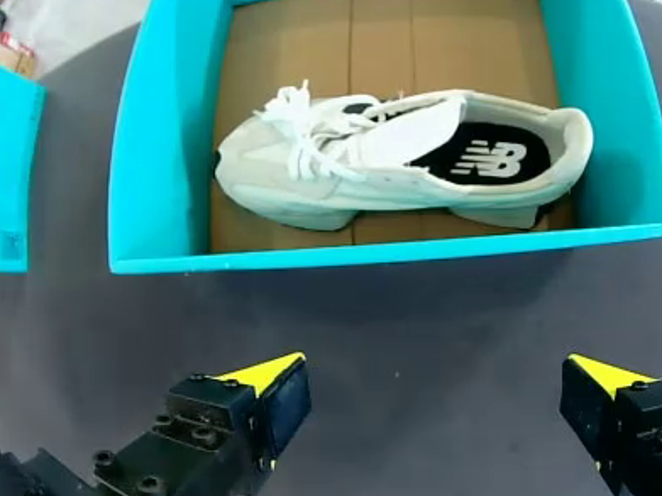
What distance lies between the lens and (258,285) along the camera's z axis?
1.110 feet

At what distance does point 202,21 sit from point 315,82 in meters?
0.141

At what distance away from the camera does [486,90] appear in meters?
0.290

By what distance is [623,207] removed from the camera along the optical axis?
0.192 metres

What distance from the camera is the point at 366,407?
31.7 centimetres

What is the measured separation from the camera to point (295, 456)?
334mm

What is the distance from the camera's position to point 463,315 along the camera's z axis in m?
0.299

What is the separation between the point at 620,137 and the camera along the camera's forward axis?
0.612 feet

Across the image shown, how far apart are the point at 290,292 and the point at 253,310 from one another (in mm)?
44

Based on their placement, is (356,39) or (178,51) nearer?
(178,51)

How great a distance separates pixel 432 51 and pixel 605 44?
0.166 m

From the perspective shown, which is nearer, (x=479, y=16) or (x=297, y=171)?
(x=297, y=171)

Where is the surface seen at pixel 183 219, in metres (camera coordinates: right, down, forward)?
(-0.133, -0.023, 0.298)

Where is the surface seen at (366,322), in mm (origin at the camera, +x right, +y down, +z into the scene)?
(30, 67, 317)

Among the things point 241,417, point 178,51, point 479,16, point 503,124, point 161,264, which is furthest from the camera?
point 479,16

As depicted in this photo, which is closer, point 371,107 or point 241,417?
point 241,417

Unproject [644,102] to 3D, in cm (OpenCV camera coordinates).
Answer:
(19.7, -9.8, 15.1)

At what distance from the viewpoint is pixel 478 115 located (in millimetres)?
232

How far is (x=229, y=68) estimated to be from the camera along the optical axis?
0.343 meters

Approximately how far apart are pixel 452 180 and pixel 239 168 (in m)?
0.167

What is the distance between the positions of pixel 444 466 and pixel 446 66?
40.0 centimetres

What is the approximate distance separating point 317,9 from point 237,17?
0.097 meters

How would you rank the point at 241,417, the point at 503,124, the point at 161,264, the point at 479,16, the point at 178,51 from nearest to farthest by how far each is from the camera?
the point at 241,417 < the point at 161,264 < the point at 503,124 < the point at 178,51 < the point at 479,16
